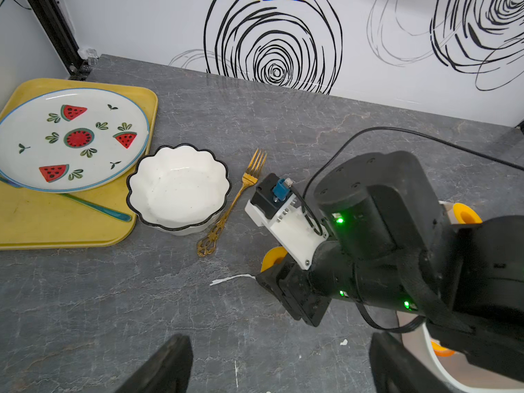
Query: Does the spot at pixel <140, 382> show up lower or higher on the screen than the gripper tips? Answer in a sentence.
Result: The spot at pixel <140, 382> is lower in the image.
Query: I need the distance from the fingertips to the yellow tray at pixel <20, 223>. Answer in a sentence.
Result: The Euclidean distance from the gripper fingertips to the yellow tray at pixel <20, 223> is 16.1 inches.
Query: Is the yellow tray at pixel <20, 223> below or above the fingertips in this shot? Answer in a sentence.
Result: In the shot, the yellow tray at pixel <20, 223> is above the fingertips.
